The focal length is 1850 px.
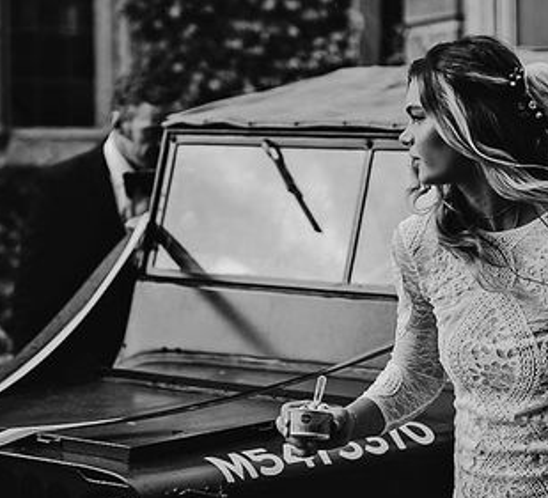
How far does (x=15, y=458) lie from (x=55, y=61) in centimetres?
865

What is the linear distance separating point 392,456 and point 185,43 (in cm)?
839

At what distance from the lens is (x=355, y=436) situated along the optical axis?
12.8ft

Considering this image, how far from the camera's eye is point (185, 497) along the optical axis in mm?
3794

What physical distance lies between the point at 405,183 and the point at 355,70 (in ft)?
4.03

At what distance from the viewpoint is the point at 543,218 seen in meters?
3.58

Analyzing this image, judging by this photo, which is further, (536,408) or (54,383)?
(54,383)

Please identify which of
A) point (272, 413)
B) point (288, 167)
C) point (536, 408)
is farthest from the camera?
point (288, 167)

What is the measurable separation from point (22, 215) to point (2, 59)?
105 centimetres

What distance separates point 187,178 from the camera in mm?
5477

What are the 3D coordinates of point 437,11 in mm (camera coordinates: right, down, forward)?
(1094, -1594, 12379)

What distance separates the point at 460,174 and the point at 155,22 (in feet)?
29.2

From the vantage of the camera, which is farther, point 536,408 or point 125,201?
point 125,201

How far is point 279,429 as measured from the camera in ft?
12.5

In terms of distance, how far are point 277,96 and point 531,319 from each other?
7.87ft

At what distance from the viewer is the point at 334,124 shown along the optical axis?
17.0 feet

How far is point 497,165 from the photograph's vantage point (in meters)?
3.53

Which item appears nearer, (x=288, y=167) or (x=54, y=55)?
(x=288, y=167)

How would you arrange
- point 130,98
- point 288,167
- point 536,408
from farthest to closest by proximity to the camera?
point 130,98
point 288,167
point 536,408

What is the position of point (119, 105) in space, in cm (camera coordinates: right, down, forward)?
(-61, -57, 730)

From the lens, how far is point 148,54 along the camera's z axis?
12269 millimetres

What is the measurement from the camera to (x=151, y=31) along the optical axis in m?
12.3

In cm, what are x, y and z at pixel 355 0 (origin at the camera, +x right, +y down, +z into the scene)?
(56, -171, 1269)
